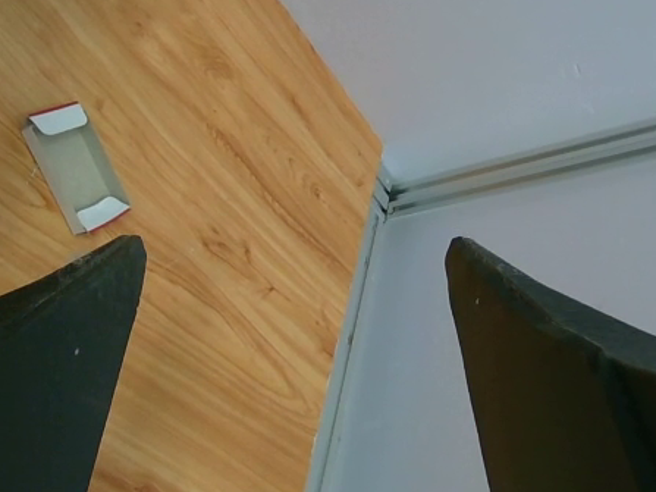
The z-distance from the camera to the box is thirty-four centimetres.
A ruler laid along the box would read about seven centimetres.
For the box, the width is four centimetres.
